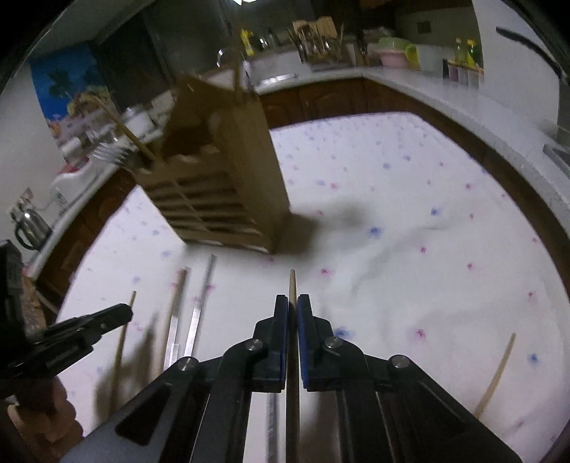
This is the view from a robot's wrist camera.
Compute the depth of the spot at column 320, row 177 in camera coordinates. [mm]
283 millimetres
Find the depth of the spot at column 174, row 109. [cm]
18.1 centimetres
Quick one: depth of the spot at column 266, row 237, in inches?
8.0 inches
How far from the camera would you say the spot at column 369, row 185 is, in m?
0.247 metres
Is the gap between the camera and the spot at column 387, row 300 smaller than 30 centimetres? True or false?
true
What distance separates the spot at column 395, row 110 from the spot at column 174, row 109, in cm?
75.0 centimetres
